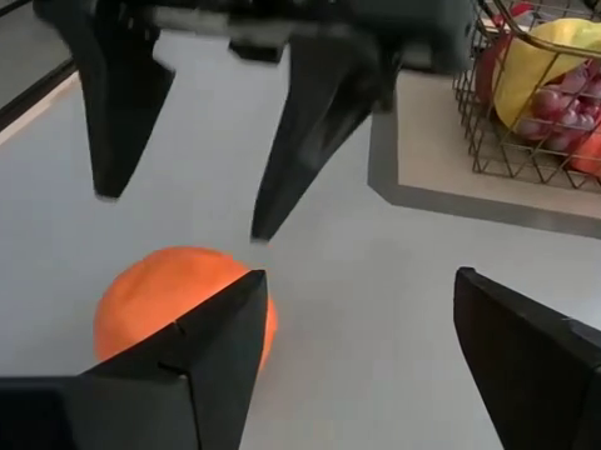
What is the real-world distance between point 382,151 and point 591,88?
0.168 meters

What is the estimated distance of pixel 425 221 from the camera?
29.3cm

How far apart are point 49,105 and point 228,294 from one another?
35.6 centimetres

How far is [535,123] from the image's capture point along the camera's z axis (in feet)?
0.959

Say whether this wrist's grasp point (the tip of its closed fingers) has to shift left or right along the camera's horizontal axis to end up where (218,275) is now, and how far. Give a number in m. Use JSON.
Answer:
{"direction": "left", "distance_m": 0.053}

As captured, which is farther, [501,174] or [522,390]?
[501,174]

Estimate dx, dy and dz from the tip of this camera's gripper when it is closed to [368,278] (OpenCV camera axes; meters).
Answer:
(0.025, 0.016, 0.148)

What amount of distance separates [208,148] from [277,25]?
0.190m

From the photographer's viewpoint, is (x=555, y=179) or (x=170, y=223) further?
(x=555, y=179)

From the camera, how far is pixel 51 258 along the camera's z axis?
254mm

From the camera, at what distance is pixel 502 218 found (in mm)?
300

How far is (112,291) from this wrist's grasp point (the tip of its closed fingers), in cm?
11.4

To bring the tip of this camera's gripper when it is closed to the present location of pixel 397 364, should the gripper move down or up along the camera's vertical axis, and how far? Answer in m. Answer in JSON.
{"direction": "down", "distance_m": 0.059}

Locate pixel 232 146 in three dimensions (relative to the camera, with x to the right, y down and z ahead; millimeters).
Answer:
(-55, -64, 338)

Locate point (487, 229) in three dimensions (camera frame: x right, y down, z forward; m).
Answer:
(0.139, 0.003, 0.291)

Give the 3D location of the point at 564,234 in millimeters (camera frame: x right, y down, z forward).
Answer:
(201, 7, 293)

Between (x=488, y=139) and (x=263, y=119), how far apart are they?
209 mm

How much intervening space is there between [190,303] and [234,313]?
9.0 centimetres

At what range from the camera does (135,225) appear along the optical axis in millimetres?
275

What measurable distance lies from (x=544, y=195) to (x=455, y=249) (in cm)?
11.3

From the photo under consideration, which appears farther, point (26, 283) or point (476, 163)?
point (476, 163)

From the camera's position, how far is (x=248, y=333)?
0.287 feet

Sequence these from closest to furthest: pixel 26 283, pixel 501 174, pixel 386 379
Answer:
1. pixel 386 379
2. pixel 26 283
3. pixel 501 174

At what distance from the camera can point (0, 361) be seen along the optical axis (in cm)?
21.0

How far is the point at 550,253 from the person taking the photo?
280mm

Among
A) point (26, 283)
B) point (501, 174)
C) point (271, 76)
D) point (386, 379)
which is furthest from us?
point (271, 76)

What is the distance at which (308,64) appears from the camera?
0.473 ft
